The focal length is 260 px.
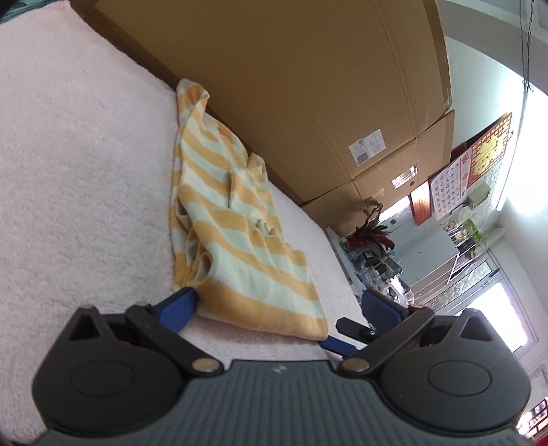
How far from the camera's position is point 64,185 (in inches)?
4.36

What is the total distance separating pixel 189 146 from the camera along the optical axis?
26.5 centimetres

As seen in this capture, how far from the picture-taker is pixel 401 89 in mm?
451

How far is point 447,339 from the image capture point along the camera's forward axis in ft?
0.205

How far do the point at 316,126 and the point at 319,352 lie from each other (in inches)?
16.14

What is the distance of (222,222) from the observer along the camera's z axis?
21.0 cm

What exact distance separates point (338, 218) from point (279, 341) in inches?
24.68

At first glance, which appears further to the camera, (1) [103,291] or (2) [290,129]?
(2) [290,129]

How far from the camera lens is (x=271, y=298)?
0.193 meters

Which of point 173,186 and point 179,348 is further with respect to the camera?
point 173,186

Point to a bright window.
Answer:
(500,309)

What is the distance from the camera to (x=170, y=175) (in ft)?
0.727

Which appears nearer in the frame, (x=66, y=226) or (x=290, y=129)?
(x=66, y=226)

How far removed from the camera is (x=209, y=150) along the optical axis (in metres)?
0.305

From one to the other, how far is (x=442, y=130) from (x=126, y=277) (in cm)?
80.3

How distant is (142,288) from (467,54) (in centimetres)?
89.6

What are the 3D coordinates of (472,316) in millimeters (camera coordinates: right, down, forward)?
(72, 33, 73)

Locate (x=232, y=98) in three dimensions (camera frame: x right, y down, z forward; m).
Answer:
(-0.085, -0.222, 0.392)
